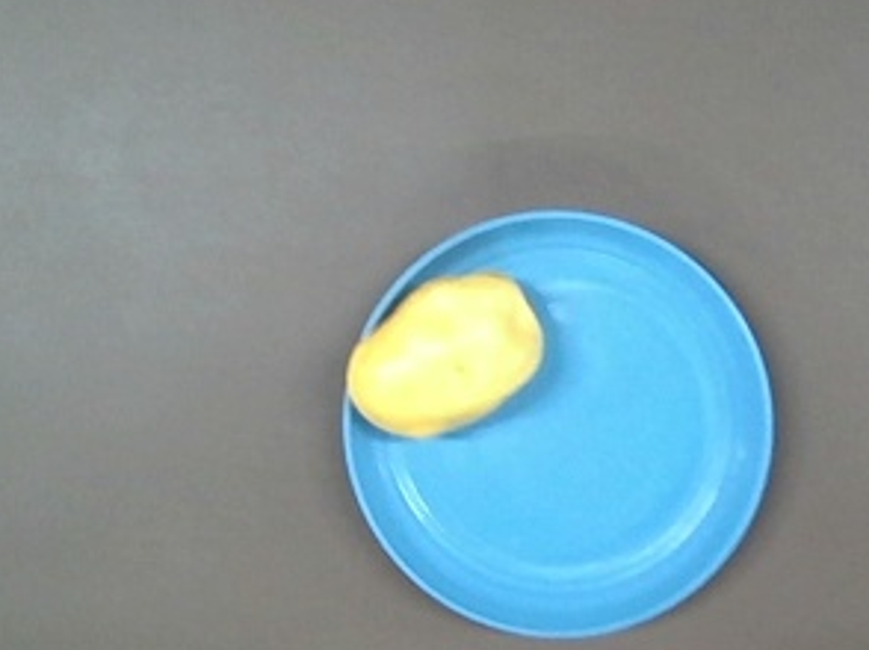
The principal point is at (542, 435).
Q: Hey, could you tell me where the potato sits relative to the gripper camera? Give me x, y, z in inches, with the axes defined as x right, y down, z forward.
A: (-1.7, -1.4, 19.8)
